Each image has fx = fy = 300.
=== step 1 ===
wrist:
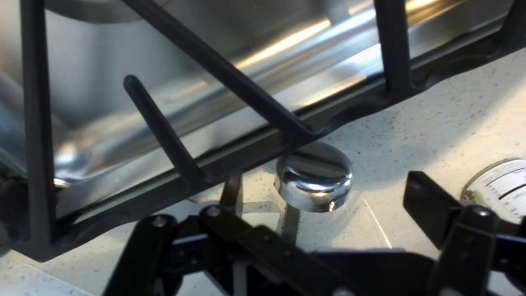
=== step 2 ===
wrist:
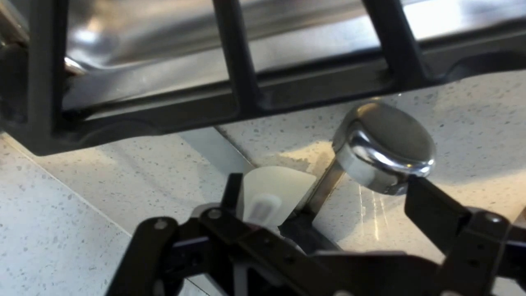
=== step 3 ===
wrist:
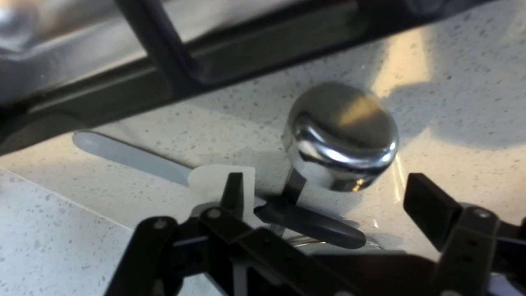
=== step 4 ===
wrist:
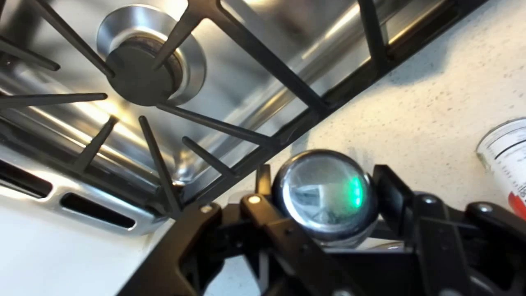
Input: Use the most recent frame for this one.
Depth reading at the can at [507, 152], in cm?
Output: I'd say 30.6 cm.
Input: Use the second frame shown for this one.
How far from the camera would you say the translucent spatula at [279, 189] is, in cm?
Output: 25.2 cm, roughly.
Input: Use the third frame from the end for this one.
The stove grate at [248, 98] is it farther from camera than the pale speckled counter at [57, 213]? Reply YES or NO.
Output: NO
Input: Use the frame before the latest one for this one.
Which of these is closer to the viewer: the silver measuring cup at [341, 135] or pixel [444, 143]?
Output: The silver measuring cup at [341, 135] is the nearer one.
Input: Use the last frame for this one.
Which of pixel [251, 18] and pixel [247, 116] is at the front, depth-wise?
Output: Pixel [251, 18] is closest.
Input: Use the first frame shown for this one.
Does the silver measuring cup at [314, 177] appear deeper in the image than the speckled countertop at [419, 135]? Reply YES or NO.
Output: NO
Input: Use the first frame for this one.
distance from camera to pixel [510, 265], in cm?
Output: Pixel [510, 265] sits about 11.3 cm away.
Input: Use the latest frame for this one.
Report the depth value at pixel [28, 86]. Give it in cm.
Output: The depth is 32.0 cm.
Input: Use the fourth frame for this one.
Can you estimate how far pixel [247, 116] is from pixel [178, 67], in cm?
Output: Around 9.1 cm, point to point.
